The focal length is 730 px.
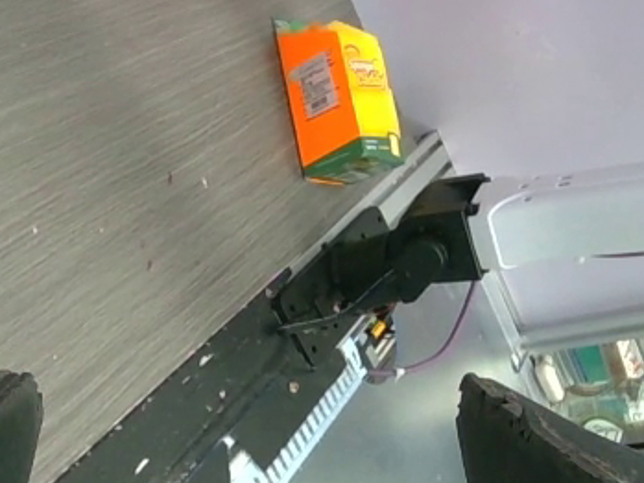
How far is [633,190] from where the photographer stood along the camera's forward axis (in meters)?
0.494

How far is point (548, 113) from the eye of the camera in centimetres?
83.9

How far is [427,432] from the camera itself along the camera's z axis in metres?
0.719

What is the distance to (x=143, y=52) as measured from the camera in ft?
1.769

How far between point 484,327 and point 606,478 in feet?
2.660

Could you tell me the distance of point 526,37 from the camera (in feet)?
2.661

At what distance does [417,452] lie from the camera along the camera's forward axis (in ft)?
2.288

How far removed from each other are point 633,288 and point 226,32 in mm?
551

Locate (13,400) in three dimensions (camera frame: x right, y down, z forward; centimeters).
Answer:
(-5.6, 2.9, 12.6)

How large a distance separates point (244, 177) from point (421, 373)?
28.6cm

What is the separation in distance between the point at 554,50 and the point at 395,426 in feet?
1.428

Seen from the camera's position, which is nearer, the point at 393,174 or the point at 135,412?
the point at 135,412

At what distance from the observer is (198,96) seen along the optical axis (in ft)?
1.891

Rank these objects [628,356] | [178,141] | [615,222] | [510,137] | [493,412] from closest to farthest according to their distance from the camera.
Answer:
[493,412] → [615,222] → [178,141] → [510,137] → [628,356]

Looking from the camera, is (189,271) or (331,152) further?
(331,152)

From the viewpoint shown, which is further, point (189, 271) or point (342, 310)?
point (342, 310)

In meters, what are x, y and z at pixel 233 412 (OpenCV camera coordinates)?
(-0.065, 0.125, 0.519)

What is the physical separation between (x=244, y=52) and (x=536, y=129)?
378mm

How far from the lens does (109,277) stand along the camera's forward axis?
46.1 cm

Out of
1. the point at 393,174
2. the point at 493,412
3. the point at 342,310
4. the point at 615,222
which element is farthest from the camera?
the point at 393,174

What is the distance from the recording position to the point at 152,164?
0.517m

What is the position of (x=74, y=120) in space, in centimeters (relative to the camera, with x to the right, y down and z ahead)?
(-16.3, -8.0, 47.2)

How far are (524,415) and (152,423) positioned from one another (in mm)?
384
